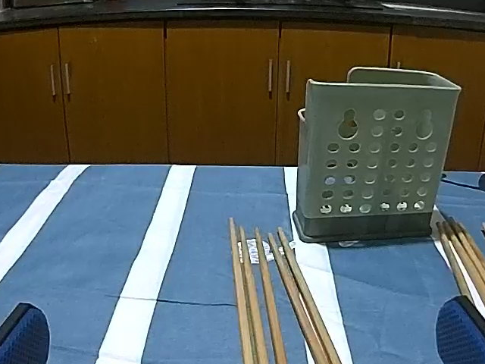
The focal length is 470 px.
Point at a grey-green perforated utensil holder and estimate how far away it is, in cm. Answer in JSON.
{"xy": [373, 131], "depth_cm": 37.9}
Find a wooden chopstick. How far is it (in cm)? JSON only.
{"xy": [297, 274], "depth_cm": 36.1}
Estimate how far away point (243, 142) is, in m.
1.660
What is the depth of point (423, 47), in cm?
152.0
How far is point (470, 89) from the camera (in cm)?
157.1
